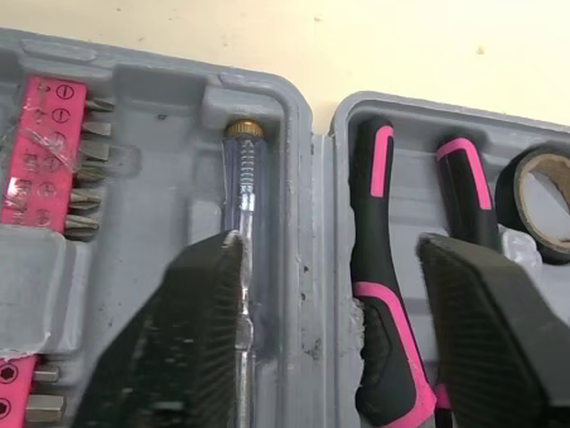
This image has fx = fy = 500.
[request] Where along the depth axis is the spot at x=563, y=211, counting from the camera?
[reply] 18.3 centimeters
[request] Estimate depth: the spot at x=197, y=212.
[reply] 14.5 centimeters
[request] Determine the distance from the spot at x=179, y=201 to the spot at x=569, y=268.
[reply] 14.1 centimeters
[request] Estimate, in the real 3D scene, the distance from the spot at x=3, y=149 to the spot at x=444, y=135.
[reply] 14.4 centimeters
[request] the spot at x=444, y=135 vs the spot at x=3, y=149, which is further away
[reply] the spot at x=444, y=135
[request] Find the depth of the spot at x=351, y=105.
[reply] 16.1 centimeters
[request] Pick the farther one: the spot at x=179, y=201 or the spot at x=569, y=268.
[reply] the spot at x=569, y=268
[request] How far off is the spot at x=563, y=211 from the spot at x=197, y=212?
[reply] 13.6 centimeters
